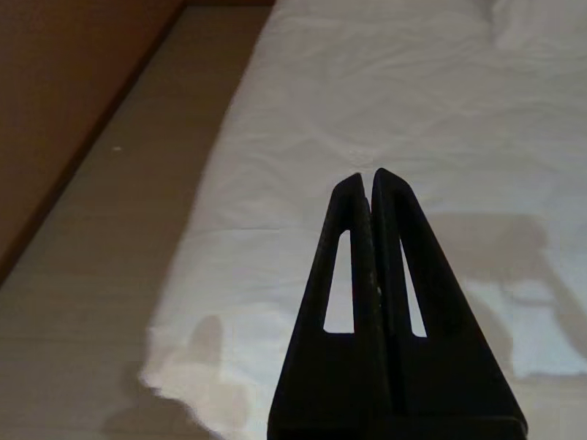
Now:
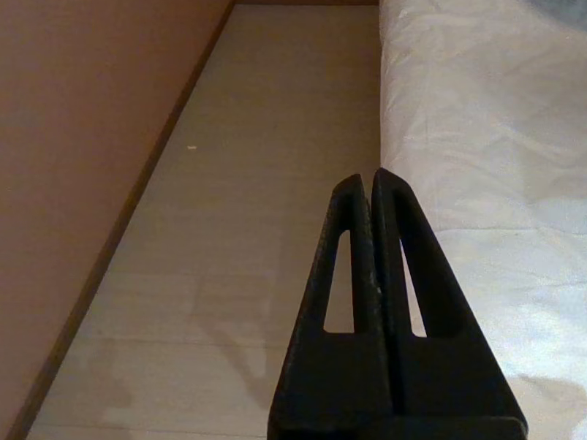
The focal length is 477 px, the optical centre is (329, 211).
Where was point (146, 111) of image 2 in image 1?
[65, 114]
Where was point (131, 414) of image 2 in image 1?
[11, 410]
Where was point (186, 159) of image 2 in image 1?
[109, 161]
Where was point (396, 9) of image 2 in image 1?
[275, 10]
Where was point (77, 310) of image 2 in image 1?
out of view
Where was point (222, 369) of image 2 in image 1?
[106, 366]
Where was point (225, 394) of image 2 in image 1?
[104, 391]
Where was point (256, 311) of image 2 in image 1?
[149, 310]
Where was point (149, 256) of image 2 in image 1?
[56, 256]
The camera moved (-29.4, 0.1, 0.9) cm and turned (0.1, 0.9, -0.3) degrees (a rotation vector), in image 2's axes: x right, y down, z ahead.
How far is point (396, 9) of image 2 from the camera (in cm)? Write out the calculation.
Same point in image 1: (275, 10)
Lens distortion: small
Without the rotation = (275, 10) rotated by (-0.1, -0.9, 0.3) degrees = (268, 10)
Shift in x = 268 - 396 = -128 px
Pixels from centre = 268 - 329 = -61 px
Depth = (focal length * move right - pixels from centre * move ahead) / shift = (477 * (-29.4) - (-61) * 0.9) / (-128) = (-14023.8 - (-54.9)) / (-128) = -13968.9 / (-128) = 109.1 cm
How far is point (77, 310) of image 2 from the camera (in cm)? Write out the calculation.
Same point in image 1: out of view, so can't triangulate
Depth: about 113.9 cm
